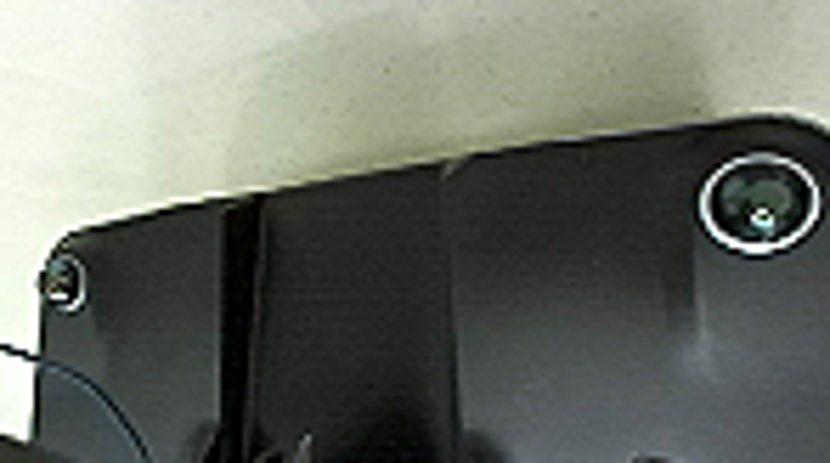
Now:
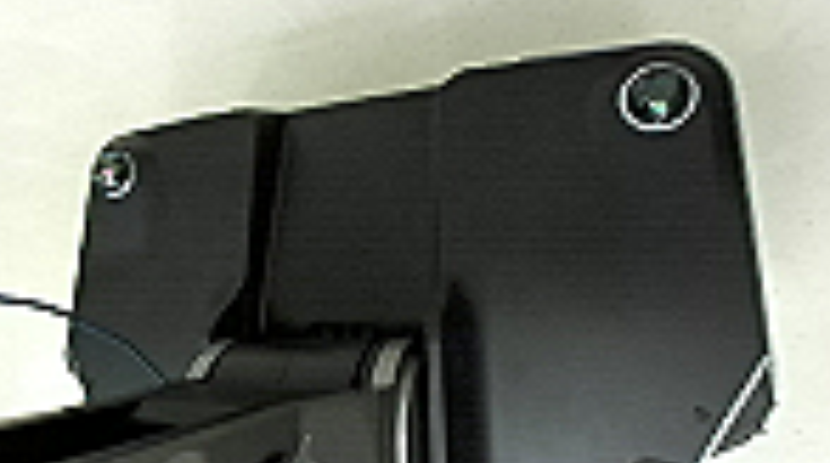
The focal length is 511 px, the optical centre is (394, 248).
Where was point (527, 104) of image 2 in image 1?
[568, 205]
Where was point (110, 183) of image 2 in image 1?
[59, 296]
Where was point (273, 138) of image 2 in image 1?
[246, 232]
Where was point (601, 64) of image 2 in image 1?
[671, 149]
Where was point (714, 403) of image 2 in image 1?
out of view
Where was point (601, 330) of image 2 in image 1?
out of view
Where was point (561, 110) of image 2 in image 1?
[617, 214]
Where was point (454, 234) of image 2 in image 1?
[477, 387]
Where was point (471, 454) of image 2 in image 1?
out of view
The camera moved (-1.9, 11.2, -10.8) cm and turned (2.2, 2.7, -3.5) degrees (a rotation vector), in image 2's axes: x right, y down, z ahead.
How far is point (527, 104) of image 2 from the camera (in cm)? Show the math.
Match in image 1: (568, 205)
Lens distortion: small
Corrected for the turn = (568, 205) rotated by (-2.2, -2.7, 3.5) degrees = (543, 235)
Shift in y = 235 − 104 = 131 px
Pixels from centre = 235 − 248 = -13 px
Depth = (focal length × move down − pixels from centre × move ahead) / shift = (511 × 11.2 − (-13) × (-10.8)) / 131 = (5723.2 − 140.4) / 131 = 5582.8 / 131 = 42.6 cm
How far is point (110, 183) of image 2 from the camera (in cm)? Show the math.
Match in image 1: (59, 296)
Lens distortion: small
Corrected for the turn = (59, 296) rotated by (-2.2, -2.7, 3.5) degrees = (19, 296)
Shift in y = 296 − 183 = 113 px
Pixels from centre = 296 − 248 = 48 px
Depth = (focal length × move down − pixels from centre × move ahead) / shift = (511 × 11.2 − 48 × (-10.8)) / 113 = (5723.2 − (-518.4)) / 113 = 6241.6 / 113 = 55.2 cm
